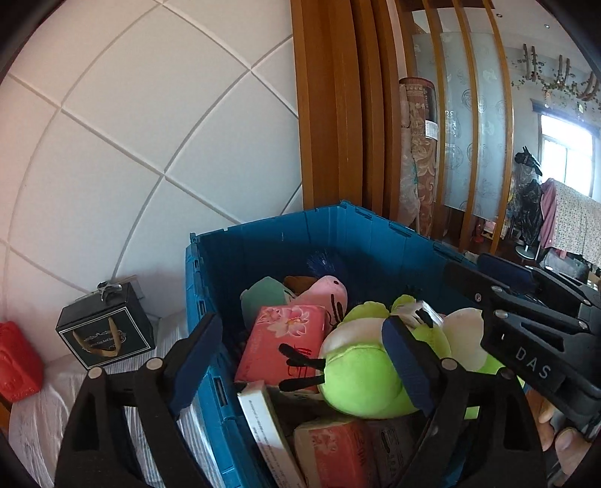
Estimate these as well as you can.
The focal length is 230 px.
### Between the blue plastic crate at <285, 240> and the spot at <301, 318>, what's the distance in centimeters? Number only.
36.2

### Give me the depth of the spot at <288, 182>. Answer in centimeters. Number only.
78.0

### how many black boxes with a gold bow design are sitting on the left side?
just one

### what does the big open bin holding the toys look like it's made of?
it looks like it's made of plastic.

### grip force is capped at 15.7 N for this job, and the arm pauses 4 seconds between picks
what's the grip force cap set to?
the grip force is capped at 15.7 N.

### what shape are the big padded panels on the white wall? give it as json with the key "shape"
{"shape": "diamond"}

